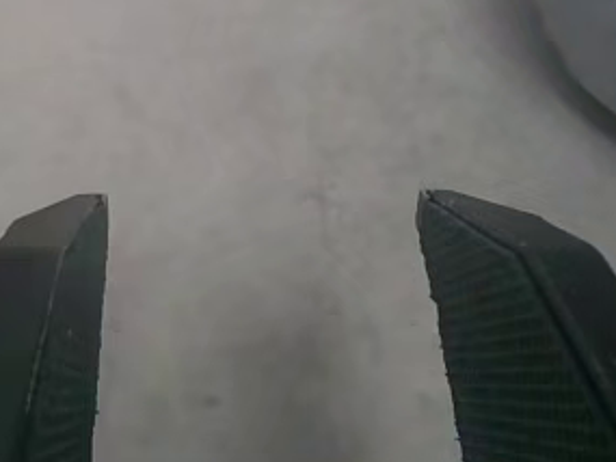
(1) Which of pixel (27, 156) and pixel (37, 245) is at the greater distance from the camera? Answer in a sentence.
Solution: That's pixel (27, 156).
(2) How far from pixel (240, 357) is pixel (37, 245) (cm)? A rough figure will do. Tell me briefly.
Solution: 5 cm or so.
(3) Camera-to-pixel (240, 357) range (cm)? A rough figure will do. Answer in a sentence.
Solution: It's 12 cm away.
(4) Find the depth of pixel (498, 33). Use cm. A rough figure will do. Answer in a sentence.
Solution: I'd estimate 16 cm.
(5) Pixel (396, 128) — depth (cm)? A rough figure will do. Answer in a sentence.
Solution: Pixel (396, 128) sits about 15 cm away.
